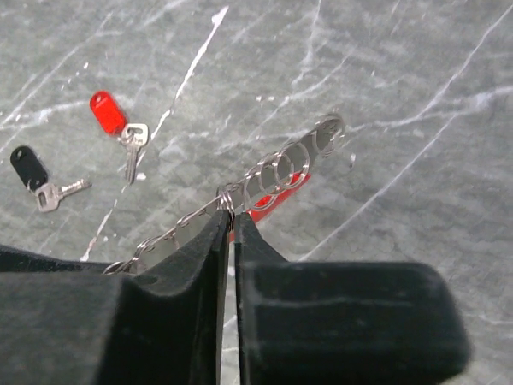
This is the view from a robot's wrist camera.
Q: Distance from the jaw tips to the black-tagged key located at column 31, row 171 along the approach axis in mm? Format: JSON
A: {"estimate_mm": 114}
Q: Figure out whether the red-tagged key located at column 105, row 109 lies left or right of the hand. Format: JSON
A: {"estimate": "left"}
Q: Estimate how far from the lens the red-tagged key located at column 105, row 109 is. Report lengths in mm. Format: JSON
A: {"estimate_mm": 304}
